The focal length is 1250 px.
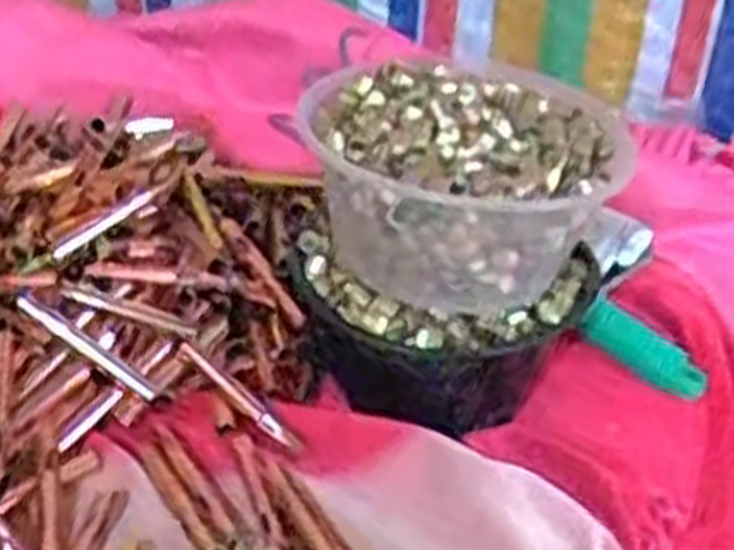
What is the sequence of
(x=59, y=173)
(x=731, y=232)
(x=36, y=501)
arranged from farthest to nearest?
1. (x=731, y=232)
2. (x=59, y=173)
3. (x=36, y=501)

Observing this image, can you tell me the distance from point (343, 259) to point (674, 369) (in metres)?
0.213

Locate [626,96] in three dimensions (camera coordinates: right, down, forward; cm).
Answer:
(19.9, -13.7, 98.1)

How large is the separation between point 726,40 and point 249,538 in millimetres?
520

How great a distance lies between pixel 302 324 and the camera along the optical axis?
691 millimetres

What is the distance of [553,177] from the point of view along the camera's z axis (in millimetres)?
618

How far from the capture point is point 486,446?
680mm

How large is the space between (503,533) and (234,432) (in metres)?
0.143

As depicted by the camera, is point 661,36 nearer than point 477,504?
No

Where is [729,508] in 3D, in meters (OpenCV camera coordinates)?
(0.249, 0.161, 0.893)

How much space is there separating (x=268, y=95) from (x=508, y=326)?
1.062 feet

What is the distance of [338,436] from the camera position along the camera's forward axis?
2.142ft

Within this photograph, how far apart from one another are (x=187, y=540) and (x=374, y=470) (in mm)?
105

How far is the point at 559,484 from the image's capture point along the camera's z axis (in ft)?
2.111

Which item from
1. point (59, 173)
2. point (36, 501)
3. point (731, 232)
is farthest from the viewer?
point (731, 232)

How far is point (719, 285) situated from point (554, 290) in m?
0.220

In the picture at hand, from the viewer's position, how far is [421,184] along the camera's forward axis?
57.9 centimetres

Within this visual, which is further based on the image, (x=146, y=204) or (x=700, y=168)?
(x=700, y=168)

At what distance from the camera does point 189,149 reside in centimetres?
80.4

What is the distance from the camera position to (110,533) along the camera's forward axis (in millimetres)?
595

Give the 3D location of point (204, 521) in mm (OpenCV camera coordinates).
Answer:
(-78, 118, 597)

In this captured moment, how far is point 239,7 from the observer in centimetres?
90.7
